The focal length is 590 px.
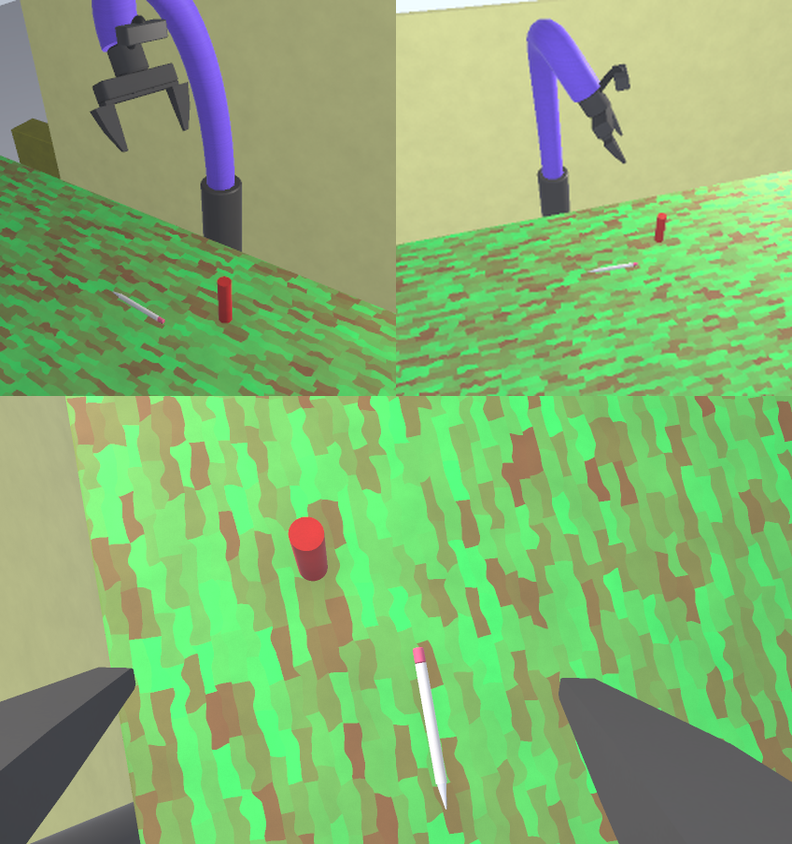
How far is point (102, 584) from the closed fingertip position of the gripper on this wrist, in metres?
0.363

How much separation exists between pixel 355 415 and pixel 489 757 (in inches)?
11.35

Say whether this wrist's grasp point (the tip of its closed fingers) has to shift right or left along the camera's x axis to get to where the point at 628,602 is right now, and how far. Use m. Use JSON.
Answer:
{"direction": "right", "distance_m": 0.197}

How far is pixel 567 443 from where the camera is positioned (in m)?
0.487

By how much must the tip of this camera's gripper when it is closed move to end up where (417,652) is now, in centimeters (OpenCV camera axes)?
(2.7, 1.0, 30.1)

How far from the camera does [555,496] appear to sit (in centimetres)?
47.8

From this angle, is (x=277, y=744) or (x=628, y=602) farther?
(x=628, y=602)

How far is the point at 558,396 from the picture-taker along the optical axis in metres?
0.493

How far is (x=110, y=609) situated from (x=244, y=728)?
132 mm

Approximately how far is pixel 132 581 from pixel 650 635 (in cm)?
40.1

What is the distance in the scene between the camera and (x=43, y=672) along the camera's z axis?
3.064ft

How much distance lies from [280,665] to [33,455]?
92.7 centimetres

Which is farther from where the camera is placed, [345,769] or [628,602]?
[628,602]

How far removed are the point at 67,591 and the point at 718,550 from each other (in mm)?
1072

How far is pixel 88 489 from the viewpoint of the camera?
0.445 meters

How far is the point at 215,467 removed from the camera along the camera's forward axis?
0.457m

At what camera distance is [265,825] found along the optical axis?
0.417 meters

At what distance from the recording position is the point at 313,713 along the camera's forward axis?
0.433 m

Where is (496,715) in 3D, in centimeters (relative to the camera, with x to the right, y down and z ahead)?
(7.7, 7.3, 44.5)

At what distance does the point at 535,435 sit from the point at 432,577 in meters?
0.150

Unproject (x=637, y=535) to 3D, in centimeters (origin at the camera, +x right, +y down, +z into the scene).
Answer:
(19.8, -6.9, 47.9)

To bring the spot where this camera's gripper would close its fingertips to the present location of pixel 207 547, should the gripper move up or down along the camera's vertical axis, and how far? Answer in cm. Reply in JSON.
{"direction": "up", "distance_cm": 6.9}

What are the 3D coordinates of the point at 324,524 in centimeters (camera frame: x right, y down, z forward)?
(-5.6, -7.5, 45.7)

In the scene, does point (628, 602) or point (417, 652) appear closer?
point (417, 652)

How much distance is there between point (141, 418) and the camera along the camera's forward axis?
45.8 centimetres
